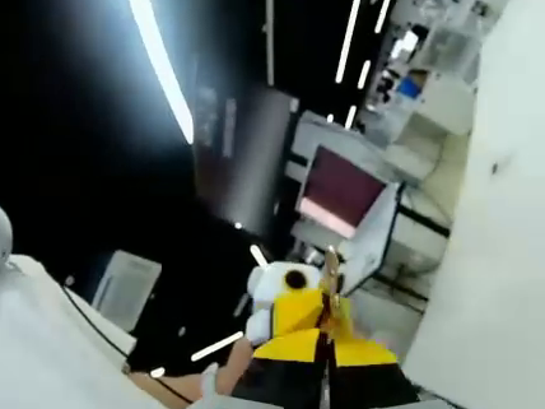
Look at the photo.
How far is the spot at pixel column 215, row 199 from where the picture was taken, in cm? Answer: 104.0
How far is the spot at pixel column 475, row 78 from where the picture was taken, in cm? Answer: 135.9
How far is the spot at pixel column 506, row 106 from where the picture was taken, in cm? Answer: 39.9
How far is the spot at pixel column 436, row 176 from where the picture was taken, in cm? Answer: 300.6
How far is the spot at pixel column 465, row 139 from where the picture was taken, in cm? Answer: 238.8
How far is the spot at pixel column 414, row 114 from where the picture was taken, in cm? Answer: 271.9
